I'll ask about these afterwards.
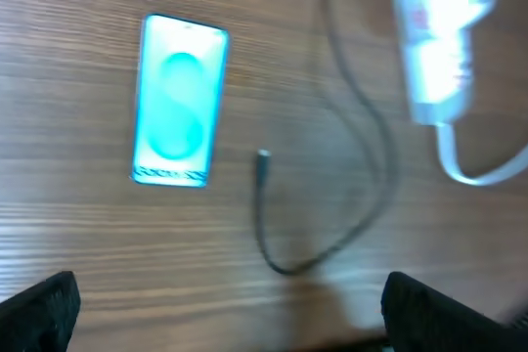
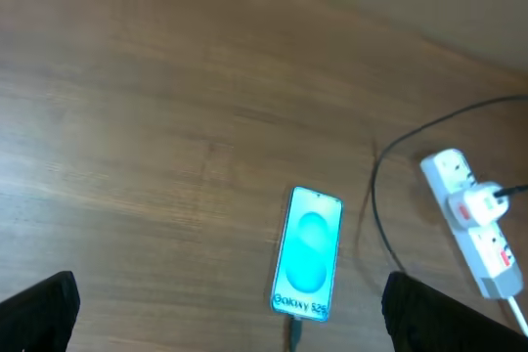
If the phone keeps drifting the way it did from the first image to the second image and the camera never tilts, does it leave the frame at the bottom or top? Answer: bottom
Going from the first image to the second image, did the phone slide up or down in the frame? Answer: down
